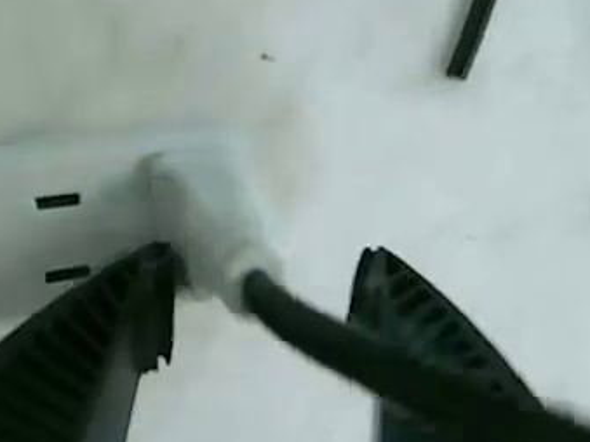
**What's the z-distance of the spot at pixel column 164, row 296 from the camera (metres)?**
0.12 m

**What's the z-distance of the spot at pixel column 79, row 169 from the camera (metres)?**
0.13 m

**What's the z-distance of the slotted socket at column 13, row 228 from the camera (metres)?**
0.13 m

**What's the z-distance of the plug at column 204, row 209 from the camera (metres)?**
0.12 m

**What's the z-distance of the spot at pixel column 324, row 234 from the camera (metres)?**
0.15 m

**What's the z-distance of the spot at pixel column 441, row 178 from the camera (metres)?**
0.15 m

